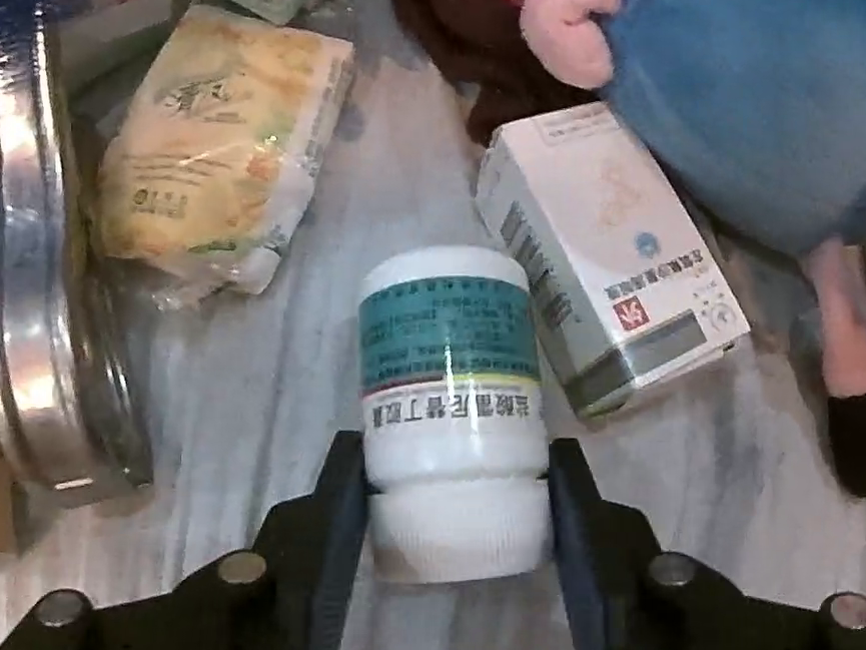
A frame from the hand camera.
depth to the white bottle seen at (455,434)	105mm
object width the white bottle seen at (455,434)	32mm
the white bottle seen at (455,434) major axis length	61mm
